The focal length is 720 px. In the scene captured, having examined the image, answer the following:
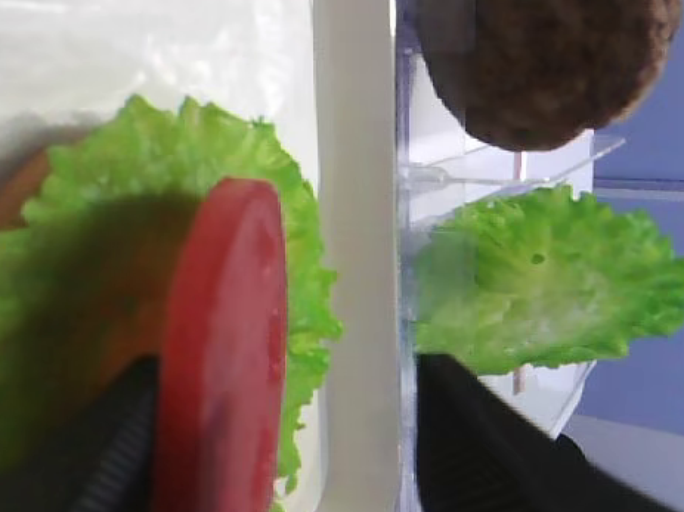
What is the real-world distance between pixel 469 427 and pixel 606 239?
0.666ft

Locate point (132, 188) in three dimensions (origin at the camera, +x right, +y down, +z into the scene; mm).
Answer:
(-41, -13, 140)

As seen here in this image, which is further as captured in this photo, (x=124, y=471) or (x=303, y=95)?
(x=303, y=95)

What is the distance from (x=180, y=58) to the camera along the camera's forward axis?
173 mm

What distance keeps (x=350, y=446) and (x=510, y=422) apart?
16.7 centimetres

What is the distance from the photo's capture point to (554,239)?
28.3 centimetres

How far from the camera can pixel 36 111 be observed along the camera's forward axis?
5.51 inches

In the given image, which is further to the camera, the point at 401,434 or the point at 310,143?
the point at 401,434

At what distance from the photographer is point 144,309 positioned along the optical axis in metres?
0.143

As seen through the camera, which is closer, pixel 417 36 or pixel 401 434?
pixel 401 434

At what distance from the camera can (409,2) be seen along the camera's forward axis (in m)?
0.272

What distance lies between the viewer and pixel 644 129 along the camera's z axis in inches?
39.16

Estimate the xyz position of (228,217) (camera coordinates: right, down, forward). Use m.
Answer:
(-0.018, -0.006, 0.115)

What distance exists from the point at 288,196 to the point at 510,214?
0.129 metres

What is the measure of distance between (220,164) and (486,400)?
0.086 meters

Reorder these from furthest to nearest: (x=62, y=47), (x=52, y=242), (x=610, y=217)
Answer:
(x=610, y=217) → (x=62, y=47) → (x=52, y=242)

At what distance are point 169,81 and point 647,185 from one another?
0.956 meters

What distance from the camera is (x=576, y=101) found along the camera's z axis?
9.62 inches

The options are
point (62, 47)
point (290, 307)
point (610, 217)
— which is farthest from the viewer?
point (610, 217)

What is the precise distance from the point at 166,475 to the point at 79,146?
0.061 meters

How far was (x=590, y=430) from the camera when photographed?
3.772 ft

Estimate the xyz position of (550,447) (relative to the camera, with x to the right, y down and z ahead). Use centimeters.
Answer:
(2.5, 2.3, 8.9)

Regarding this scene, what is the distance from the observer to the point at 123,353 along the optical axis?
139mm
